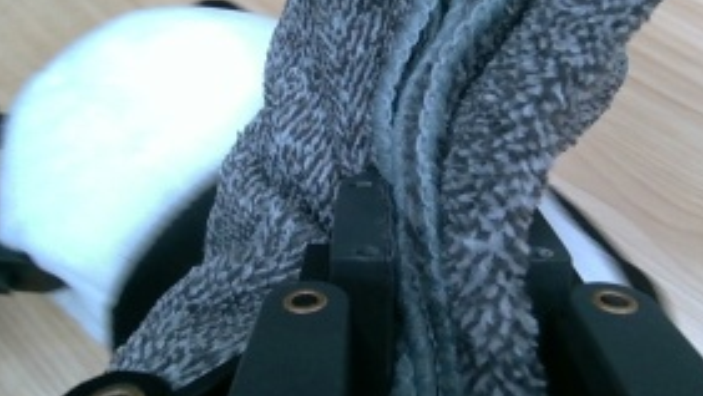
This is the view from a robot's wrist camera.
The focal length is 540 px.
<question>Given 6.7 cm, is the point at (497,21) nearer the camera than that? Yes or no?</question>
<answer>No.</answer>
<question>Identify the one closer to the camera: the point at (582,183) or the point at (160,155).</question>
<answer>The point at (160,155).</answer>
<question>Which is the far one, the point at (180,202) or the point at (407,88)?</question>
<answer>The point at (180,202).</answer>
